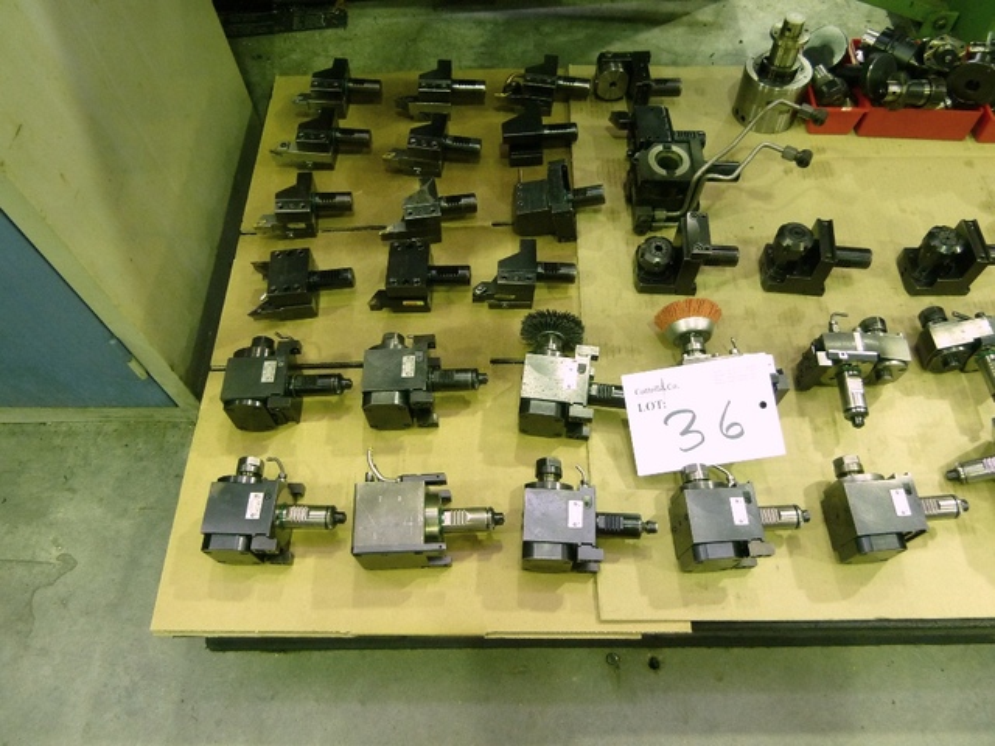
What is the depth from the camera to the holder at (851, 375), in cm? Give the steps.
Edges: (904, 335), (844, 417)
Actual span across the line of sight ~ 14.1 cm
Apparent span = sqrt((904 - 844)**2 + (417 - 335)**2) = 102 px
Focal length ~ 720 px
Depth = focal length * actual span / apparent span = 720 * 14.1 / 102 = 99.5 cm
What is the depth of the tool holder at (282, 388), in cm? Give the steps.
Edges: (222, 383), (352, 383)
Actual span across the line of sight ~ 18.0 cm
Apparent span = 352 - 222 = 130 px
Depth = focal length * actual span / apparent span = 720 * 18.0 / 130 = 99.7 cm
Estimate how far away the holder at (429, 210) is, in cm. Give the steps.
Edges: (381, 237), (476, 196)
Actual span across the line of sight ~ 16.7 cm
Apparent span = sqrt((476 - 381)**2 + (237 - 196)**2) = 103 px
Depth = focal length * actual span / apparent span = 720 * 16.7 / 103 = 116.7 cm
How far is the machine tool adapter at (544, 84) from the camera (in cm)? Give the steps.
Edges: (496, 94), (591, 83)
Actual span across the line of sight ~ 17.2 cm
Apparent span = sqrt((591 - 496)**2 + (94 - 83)**2) = 96 px
Depth = focal length * actual span / apparent span = 720 * 17.2 / 96 = 129.0 cm
